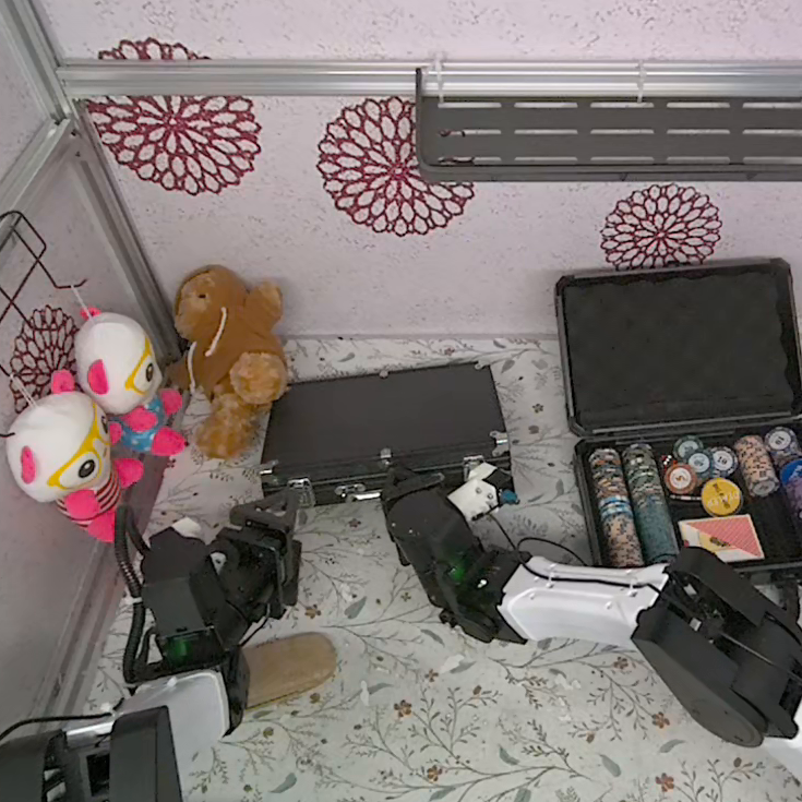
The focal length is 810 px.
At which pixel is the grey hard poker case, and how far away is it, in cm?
(683, 395), 108.8 cm
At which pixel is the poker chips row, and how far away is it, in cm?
(638, 492), 101.9 cm
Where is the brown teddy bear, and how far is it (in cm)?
(230, 347), 111.2 cm
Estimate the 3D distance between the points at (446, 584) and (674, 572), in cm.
23.9
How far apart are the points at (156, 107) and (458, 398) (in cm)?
51.5
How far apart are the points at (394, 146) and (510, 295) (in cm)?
28.6
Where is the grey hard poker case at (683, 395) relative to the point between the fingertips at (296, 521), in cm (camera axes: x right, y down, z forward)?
46.8, -14.5, 18.4
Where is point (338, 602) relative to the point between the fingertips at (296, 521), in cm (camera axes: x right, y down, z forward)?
3.3, 10.5, 6.3
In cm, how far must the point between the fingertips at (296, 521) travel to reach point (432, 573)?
21.5
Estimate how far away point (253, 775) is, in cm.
84.2
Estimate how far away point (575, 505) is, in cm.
104.6
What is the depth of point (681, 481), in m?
1.044
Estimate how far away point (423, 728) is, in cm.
87.0
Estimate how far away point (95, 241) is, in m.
1.089
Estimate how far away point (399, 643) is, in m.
0.935
